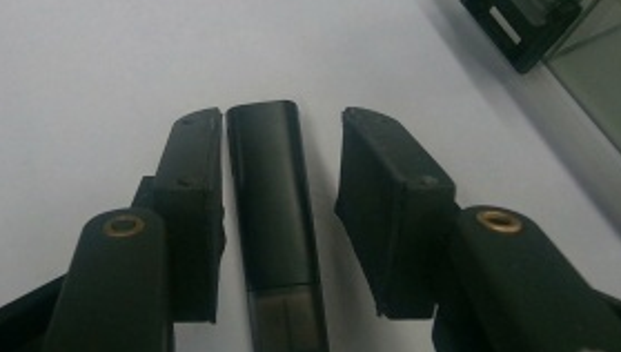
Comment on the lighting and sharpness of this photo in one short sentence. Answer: The photo is dimly lit and a little soft and grainy.
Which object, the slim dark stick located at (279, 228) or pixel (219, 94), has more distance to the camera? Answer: pixel (219, 94)
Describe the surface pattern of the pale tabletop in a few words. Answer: plain, with no visible pattern
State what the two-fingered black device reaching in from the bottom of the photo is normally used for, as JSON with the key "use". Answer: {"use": "gripping and picking up objects"}
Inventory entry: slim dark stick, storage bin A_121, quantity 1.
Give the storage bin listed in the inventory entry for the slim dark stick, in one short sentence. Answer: The slim dark stick is listed in storage bin A_121.
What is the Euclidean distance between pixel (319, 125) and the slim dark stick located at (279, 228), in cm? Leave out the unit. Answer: 3.7
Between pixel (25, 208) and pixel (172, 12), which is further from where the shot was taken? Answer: pixel (172, 12)
